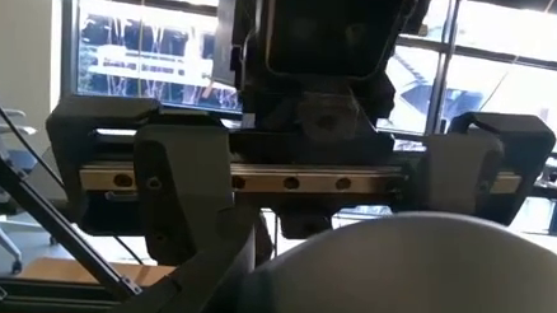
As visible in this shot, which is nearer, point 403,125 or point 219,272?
point 219,272

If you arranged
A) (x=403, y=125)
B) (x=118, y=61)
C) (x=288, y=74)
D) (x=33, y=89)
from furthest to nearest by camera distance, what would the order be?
(x=403, y=125) → (x=118, y=61) → (x=33, y=89) → (x=288, y=74)

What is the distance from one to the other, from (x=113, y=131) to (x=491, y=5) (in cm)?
396.7

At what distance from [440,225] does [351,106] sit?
88mm

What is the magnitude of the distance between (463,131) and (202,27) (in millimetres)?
3317

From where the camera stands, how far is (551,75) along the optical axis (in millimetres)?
3518

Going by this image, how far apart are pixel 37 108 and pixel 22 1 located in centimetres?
72.8

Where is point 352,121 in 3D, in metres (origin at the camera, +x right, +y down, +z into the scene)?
(0.028, -0.013, 0.152)

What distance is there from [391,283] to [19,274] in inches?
29.51

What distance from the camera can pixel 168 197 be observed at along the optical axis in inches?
5.16

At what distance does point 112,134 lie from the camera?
14.6 centimetres

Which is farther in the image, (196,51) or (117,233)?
(196,51)

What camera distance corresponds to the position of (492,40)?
3450mm

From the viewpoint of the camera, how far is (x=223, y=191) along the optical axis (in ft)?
0.425

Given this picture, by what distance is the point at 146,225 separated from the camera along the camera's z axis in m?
0.137

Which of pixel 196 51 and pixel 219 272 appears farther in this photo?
pixel 196 51

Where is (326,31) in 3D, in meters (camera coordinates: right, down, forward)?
(0.016, -0.042, 0.139)

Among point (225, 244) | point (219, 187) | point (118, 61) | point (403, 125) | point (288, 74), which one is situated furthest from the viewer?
point (403, 125)

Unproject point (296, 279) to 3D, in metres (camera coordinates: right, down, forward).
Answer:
(0.003, 0.021, 0.069)

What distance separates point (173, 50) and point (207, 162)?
3348 millimetres

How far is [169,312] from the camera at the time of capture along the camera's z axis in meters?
0.061

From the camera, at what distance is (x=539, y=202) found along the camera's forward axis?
3.591 m

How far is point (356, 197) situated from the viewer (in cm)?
15.7
